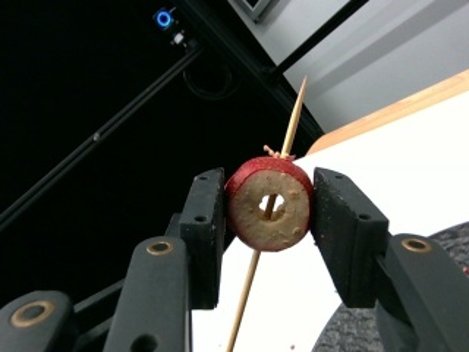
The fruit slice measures 2.4 cm across.
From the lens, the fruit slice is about 9.1 cm away.
